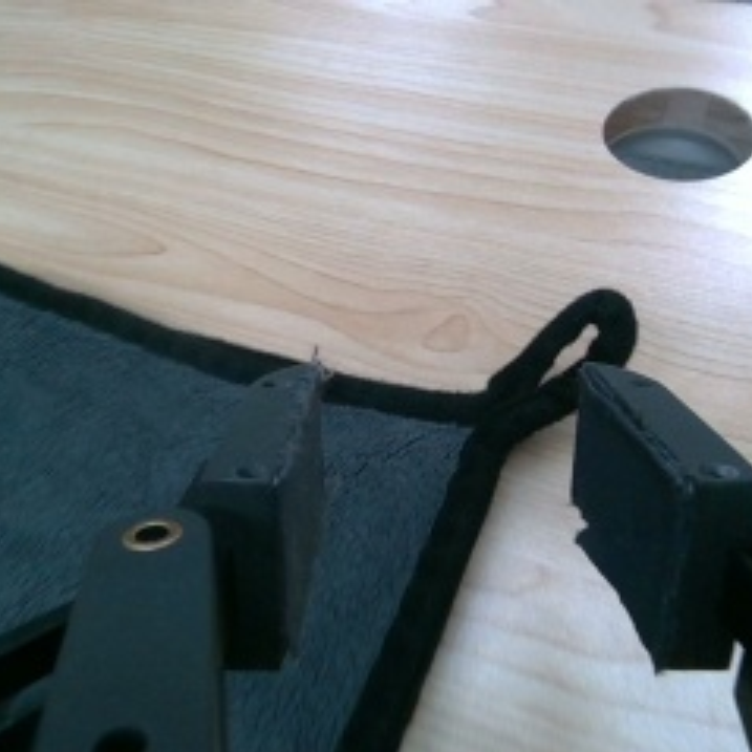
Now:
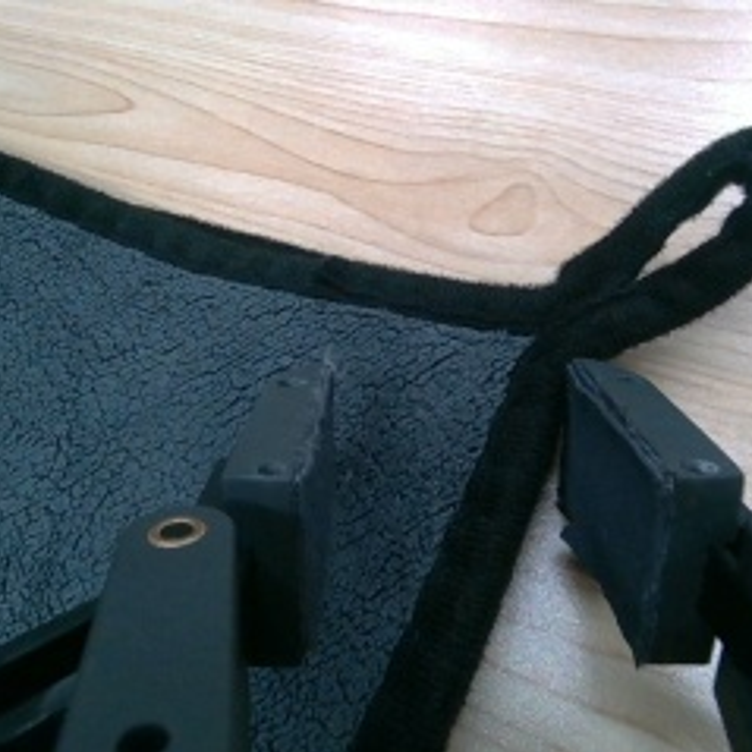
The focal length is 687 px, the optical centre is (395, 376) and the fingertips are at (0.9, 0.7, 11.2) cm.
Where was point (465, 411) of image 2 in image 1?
[431, 477]
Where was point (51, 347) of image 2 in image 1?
[125, 438]
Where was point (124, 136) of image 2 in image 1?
[159, 274]
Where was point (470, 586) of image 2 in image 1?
[433, 594]
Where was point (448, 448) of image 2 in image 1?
[420, 502]
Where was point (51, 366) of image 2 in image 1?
[126, 452]
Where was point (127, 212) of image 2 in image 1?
[178, 337]
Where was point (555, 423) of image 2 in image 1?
[485, 483]
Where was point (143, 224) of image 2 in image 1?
[191, 347]
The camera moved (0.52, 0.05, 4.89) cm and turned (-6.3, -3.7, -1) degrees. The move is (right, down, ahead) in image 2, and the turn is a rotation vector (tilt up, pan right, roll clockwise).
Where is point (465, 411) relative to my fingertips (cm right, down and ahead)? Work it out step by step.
Same point in image 1: (431, 477)
Lens distortion: small, but there's too little parallax to triangulate reliably
Depth by eye ~ 9.7 cm
Right of the camera = (x - centre x) * depth / focal length = (465 - 395) * 9.7 / 687 = 1.0 cm
Down from the camera = (y - centre y) * depth / focal length = (411 - 376) * 9.7 / 687 = 0.5 cm
Offset = (right, down, depth) - fingertips = (1.0, 0.5, 9.7) - (0.9, 0.7, 11.2) = (0.1, -0.2, -1.5) cm
Would the fingertips close on that exact spot? yes
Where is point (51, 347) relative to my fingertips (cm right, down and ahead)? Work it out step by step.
Same point in image 1: (125, 438)
Lens distortion: small
With the camera's turn undone = (125, 438) rotated by (6.3, 3.7, 1) degrees = (176, 358)
Shift in x = 176 - 51 = 125 px
Pixels from centre = 176 - 395 = -219 px
Depth = (focal length * move right - pixels from centre * move ahead) / shift = (687 * 0.52 - (-219) * 4.89) / 125 = (357.24 - (-1070.91)) / 125 = 1428.15 / 125 = 11.4 cm
Right of the camera = (x - centre x) * depth / focal length = (51 - 395) * 11.4 / 687 = -5.7 cm
Down from the camera = (y - centre y) * depth / focal length = (347 - 376) * 11.4 / 687 = -0.5 cm
Offset = (right, down, depth) - fingertips = (-5.7, -0.5, 11.4) - (0.9, 0.7, 11.2) = (-6.6, -1.2, 0.2) cm
Would the fingertips close on that exact spot? no
